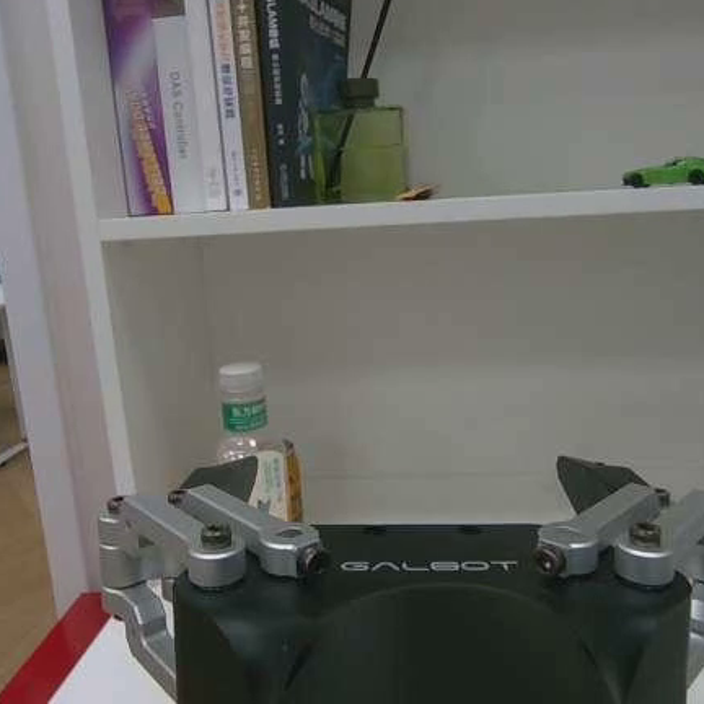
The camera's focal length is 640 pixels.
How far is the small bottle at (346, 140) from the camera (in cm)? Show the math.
True size ≈ 8.8 cm
Edge pixels: (314, 143), (404, 137)
Size in pixels = √((404 − 314)² + (143 − 137)²) = 90 px
Distance from the camera = focal length × true size / size in pixels = 640 × 8.8 / 90 = 62.6 cm
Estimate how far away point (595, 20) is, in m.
0.697
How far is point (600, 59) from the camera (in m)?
0.705
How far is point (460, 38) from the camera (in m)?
0.710
